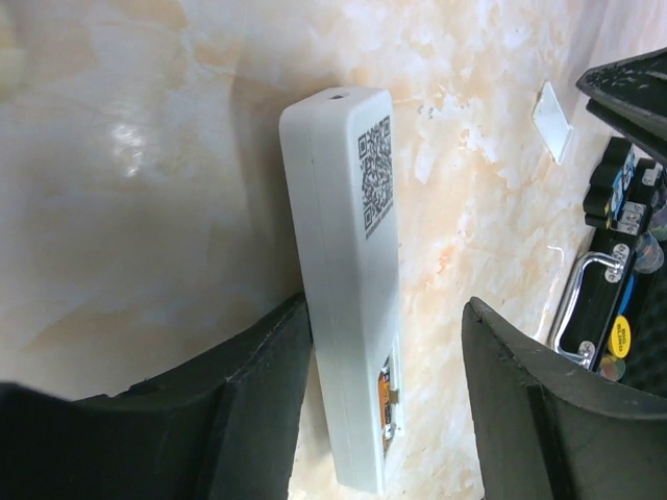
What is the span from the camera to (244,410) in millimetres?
82

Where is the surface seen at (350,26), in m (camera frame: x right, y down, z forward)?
(0.005, -0.067, 0.134)

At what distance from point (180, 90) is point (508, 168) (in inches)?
7.20

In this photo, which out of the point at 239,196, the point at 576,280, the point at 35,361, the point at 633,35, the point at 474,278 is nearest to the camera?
the point at 35,361

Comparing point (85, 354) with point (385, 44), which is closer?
point (85, 354)

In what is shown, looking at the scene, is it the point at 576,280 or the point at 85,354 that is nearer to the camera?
the point at 85,354

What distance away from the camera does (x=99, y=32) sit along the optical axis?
93mm

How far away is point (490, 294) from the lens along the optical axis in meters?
0.268

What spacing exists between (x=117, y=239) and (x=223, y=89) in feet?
0.142

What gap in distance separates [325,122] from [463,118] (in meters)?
0.107

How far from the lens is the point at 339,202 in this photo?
114 millimetres

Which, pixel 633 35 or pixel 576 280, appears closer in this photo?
pixel 633 35

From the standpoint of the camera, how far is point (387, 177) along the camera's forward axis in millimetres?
131

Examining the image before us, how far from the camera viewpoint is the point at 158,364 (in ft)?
0.405

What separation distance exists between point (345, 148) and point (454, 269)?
136 millimetres

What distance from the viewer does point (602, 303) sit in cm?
39.3

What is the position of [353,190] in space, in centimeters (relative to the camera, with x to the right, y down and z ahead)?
(0.5, -1.5, 11.2)

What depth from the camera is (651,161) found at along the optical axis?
0.380 m

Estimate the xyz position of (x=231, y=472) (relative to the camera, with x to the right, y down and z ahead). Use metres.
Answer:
(-0.017, 0.037, 0.077)

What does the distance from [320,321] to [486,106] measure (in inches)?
5.23

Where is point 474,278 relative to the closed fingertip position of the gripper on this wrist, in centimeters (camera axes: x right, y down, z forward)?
(6.3, -0.3, 9.8)

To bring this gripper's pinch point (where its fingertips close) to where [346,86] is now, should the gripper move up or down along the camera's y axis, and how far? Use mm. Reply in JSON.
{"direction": "up", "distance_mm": 66}

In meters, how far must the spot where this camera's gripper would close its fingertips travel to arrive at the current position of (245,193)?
0.058

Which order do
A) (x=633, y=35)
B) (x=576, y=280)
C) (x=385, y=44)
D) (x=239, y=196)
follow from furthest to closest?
(x=576, y=280)
(x=633, y=35)
(x=385, y=44)
(x=239, y=196)

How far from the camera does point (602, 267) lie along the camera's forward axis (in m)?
0.394

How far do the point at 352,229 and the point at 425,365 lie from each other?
5.55 inches

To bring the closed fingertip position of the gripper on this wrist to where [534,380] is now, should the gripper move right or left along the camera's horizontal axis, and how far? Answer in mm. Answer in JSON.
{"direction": "right", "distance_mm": 19}
